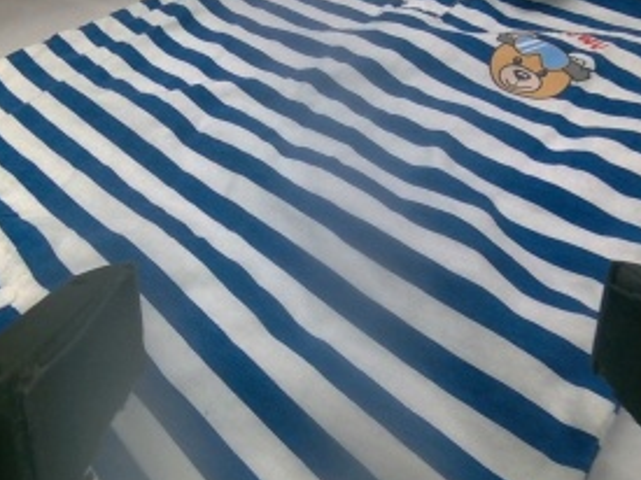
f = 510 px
Input: Is point (x=360, y=154) less than 10 inches out from the lens? Return JSON.
Output: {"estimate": true}
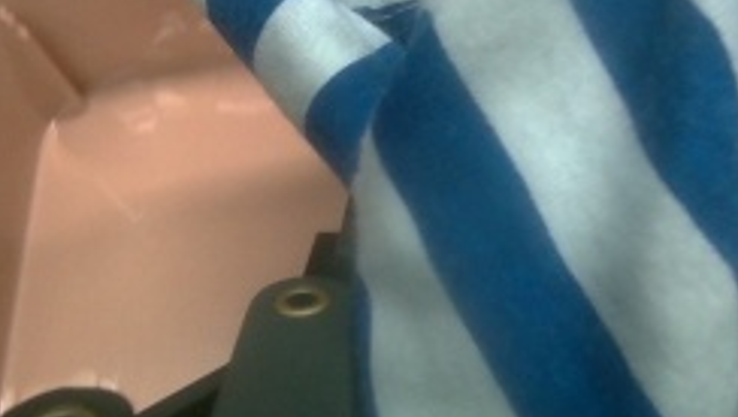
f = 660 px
Input: Is point (x=273, y=324) less than 2 inches out from the lens? Return JSON.
Output: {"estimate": false}
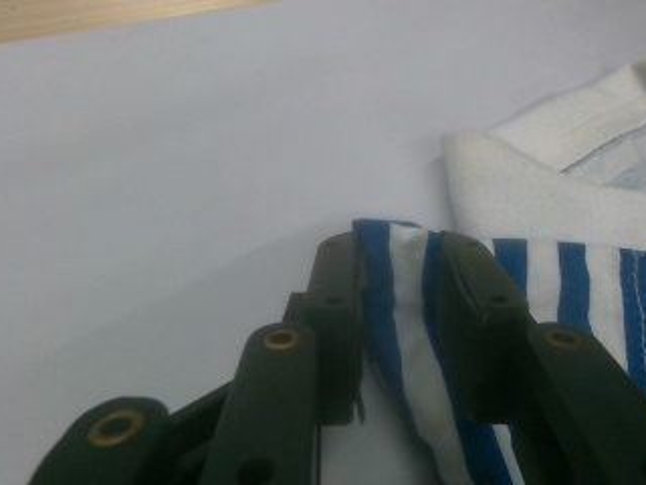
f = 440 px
Input: Is point (x=487, y=314) less than 3.5 inches out from the lens? Return JSON.
Output: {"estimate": true}
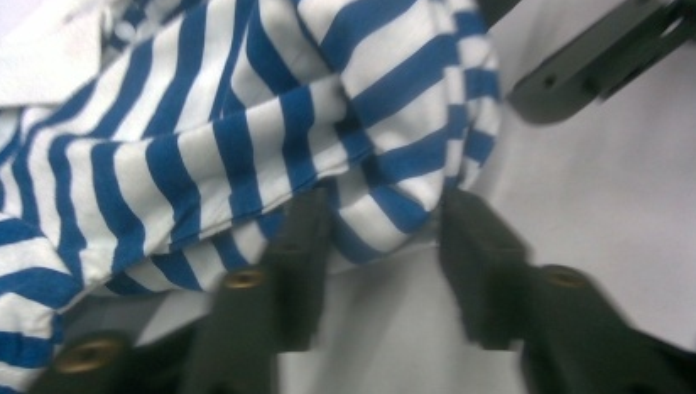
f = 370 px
Input: Is point (x=70, y=244) less than 2 inches out from the lens? Return JSON.
Output: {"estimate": false}
